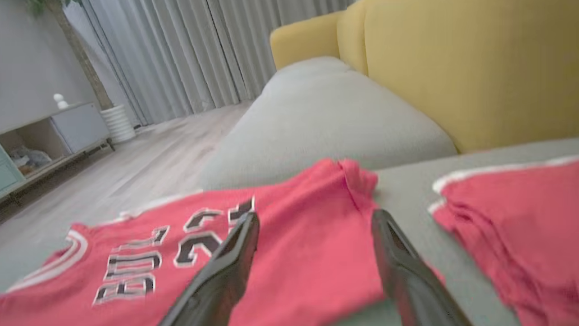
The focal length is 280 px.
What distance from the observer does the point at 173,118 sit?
3.741 meters

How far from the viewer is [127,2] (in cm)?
331.7

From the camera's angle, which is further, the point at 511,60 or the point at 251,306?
the point at 511,60

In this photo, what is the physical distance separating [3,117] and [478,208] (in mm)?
3127

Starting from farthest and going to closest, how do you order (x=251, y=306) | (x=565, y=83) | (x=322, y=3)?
(x=322, y=3), (x=565, y=83), (x=251, y=306)

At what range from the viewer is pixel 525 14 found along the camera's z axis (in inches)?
14.89

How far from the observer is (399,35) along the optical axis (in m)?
0.857

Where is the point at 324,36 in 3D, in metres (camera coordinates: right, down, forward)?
(0.306, -1.085, 2.528)

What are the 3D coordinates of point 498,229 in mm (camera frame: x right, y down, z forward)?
(135, 42, 164)

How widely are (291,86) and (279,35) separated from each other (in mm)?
1598

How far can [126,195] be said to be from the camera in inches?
64.12

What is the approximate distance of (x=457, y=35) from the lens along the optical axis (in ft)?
1.671

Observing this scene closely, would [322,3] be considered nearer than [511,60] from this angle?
No

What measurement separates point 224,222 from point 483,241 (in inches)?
9.18

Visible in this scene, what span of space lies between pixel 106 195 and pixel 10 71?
5.305 ft

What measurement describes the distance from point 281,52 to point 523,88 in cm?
246.9

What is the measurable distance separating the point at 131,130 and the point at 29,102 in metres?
0.844

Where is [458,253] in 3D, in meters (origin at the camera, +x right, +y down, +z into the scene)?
(0.127, 0.067, 0.193)

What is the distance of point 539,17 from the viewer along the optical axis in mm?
372

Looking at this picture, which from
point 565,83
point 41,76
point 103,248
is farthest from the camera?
point 41,76

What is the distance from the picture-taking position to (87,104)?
263.1 cm

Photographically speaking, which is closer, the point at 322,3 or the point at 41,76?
the point at 41,76

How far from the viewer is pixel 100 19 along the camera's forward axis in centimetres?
338.6
